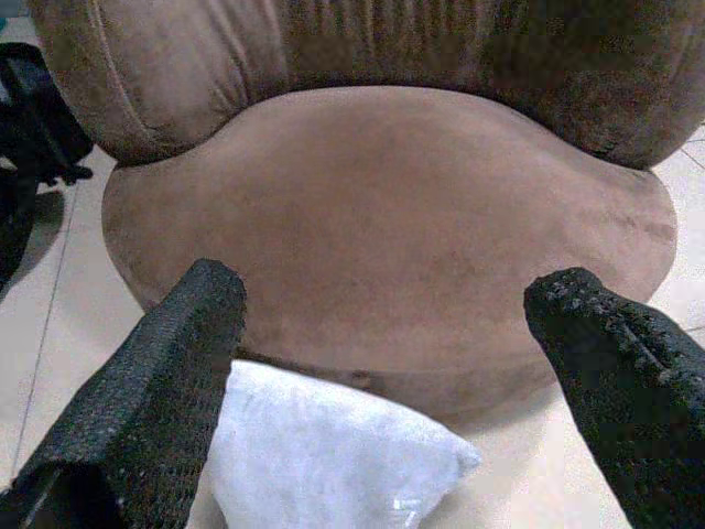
Roughly how far is the pillow at (329, 451) from the spot at pixel (127, 79) in the actual scene? It may not be in the frame, in which case answer "NOT_FOUND".
0.487 m or so.

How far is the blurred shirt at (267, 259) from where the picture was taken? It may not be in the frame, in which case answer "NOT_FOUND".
NOT_FOUND

dist the spot at pixel (243, 206) to the spot at pixel (303, 497)?
Estimated: 0.323 m.

what depth is the spot at pixel (554, 86) at
Maybe 0.693 m.

